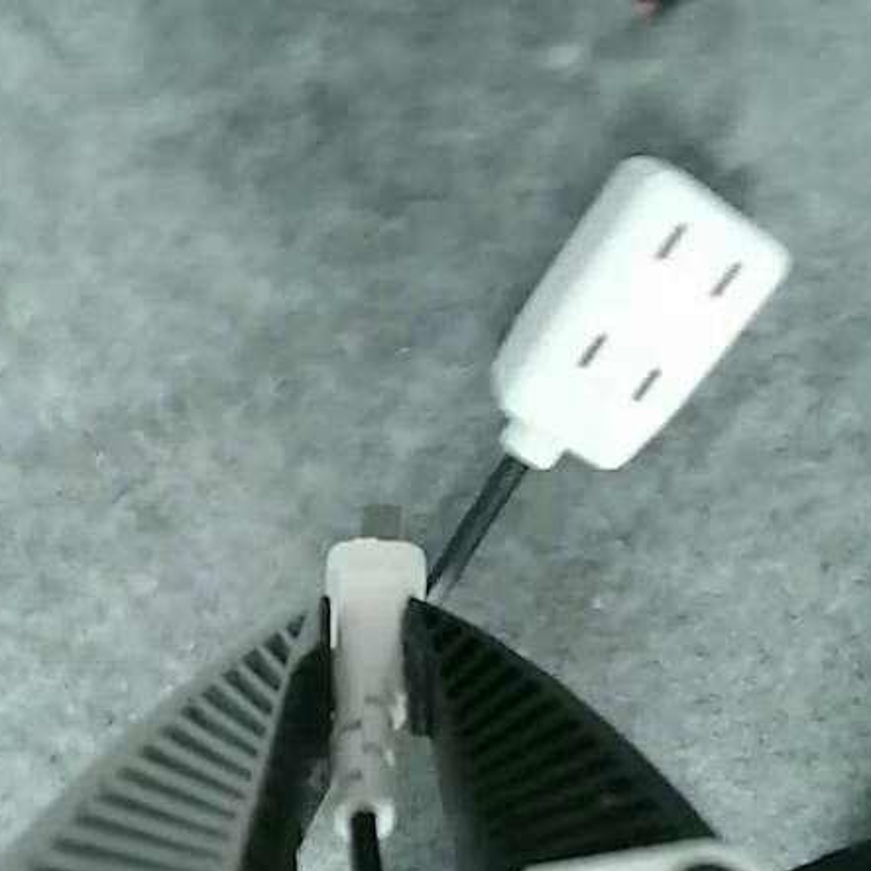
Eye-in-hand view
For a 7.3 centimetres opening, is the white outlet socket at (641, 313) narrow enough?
Yes.

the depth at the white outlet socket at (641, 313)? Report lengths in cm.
15.3 centimetres.

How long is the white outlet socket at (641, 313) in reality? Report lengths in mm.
58 millimetres.

